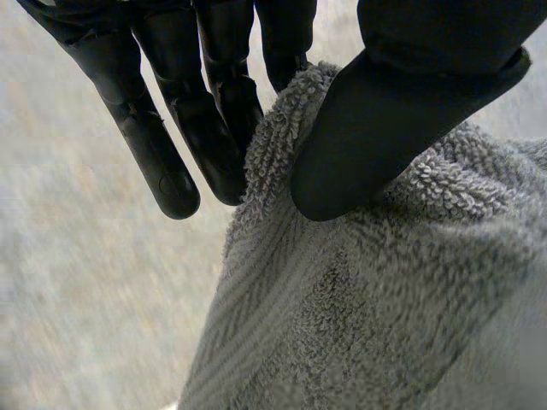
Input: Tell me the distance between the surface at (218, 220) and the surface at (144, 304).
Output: That's roughly 20.4 centimeters.
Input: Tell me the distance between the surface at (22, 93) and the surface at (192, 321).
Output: That's roughly 50.8 centimeters.
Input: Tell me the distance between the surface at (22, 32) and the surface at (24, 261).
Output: That's roughly 40.4 centimeters.
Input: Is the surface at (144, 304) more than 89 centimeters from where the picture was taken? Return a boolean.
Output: false
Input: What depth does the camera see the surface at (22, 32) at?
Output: 58.7 centimeters.
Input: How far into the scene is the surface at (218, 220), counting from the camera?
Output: The surface at (218, 220) sits about 64.9 centimeters away.
